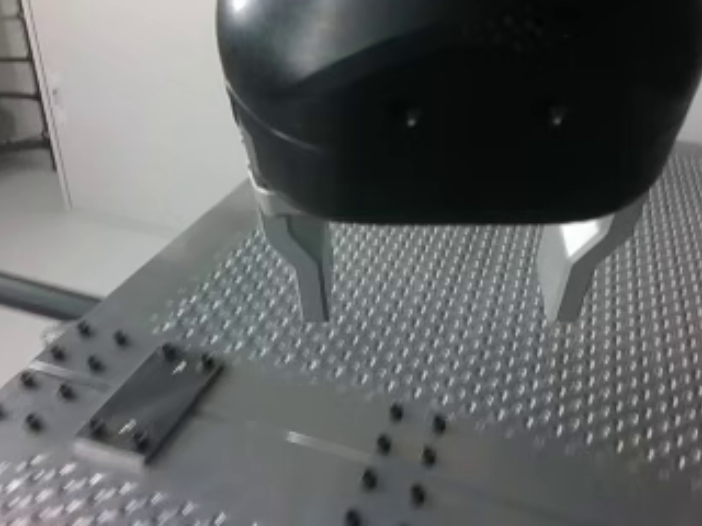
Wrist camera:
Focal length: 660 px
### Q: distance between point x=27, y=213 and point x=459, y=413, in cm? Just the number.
190.8

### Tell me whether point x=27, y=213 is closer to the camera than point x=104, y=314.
Nope

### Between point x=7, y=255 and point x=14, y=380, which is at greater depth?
point x=7, y=255

